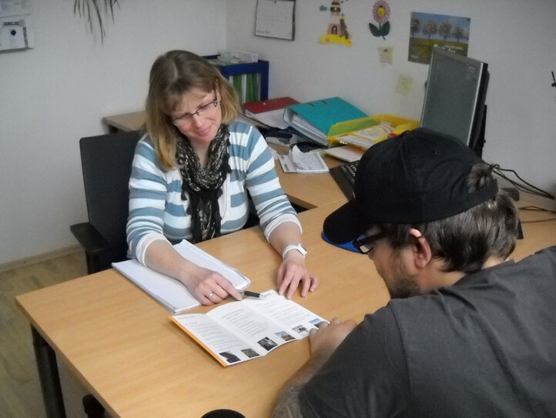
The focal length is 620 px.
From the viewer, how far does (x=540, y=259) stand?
1.02 metres

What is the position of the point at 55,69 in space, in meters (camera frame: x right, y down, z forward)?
(-1.07, -0.67, 2.99)

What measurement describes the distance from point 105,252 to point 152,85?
0.52 meters

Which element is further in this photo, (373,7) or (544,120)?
(373,7)

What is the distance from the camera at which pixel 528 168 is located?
228 cm

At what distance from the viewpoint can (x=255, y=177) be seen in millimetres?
1947

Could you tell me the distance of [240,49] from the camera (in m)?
3.47

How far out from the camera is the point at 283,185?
7.57 ft

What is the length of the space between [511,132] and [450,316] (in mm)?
1600

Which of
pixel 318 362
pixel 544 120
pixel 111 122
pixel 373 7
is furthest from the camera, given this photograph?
pixel 111 122

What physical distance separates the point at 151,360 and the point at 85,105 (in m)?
2.15

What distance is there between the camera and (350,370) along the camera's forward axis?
92 cm

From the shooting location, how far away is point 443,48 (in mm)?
2395

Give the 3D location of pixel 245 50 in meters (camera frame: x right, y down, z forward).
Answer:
(-0.18, -0.88, 3.44)

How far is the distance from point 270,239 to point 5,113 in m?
1.74

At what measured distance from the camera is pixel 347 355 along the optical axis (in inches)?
36.9

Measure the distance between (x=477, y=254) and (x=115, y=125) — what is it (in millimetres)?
2443

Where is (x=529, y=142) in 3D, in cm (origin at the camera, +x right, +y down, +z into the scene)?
(91, -24, 225)

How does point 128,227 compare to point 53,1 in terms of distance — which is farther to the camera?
point 53,1

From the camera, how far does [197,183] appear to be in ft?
6.15

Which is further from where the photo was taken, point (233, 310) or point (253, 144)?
point (253, 144)

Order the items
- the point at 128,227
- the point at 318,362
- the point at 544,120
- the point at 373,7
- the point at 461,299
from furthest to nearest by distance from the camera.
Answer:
the point at 373,7
the point at 544,120
the point at 128,227
the point at 318,362
the point at 461,299

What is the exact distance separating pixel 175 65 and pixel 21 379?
1396mm
